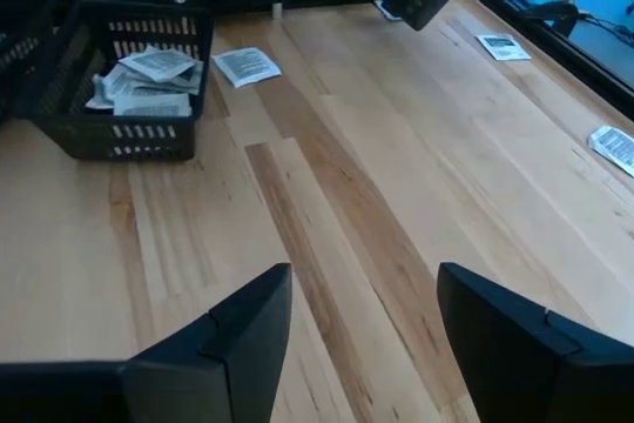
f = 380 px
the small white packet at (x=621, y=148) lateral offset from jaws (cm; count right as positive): 27.3
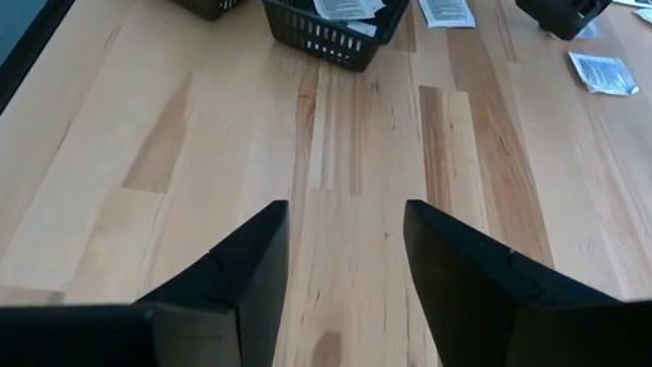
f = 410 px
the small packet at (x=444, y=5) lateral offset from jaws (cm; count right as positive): 12.3
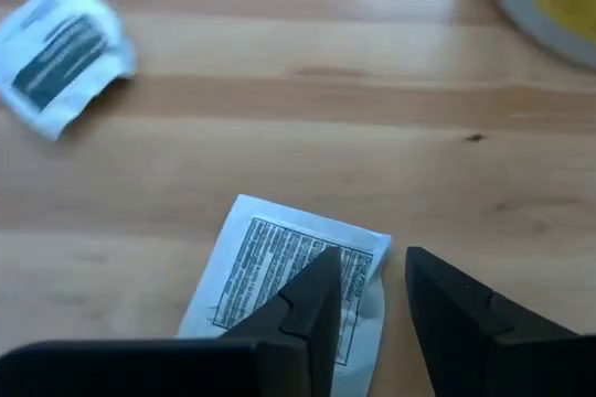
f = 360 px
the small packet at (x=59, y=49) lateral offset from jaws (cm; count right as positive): -11.6
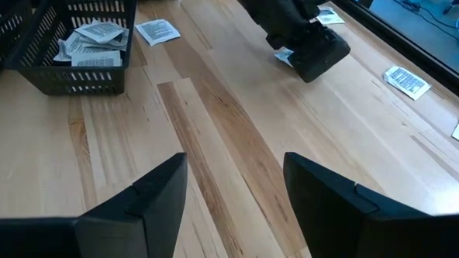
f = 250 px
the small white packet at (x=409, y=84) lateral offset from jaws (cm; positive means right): 27.6
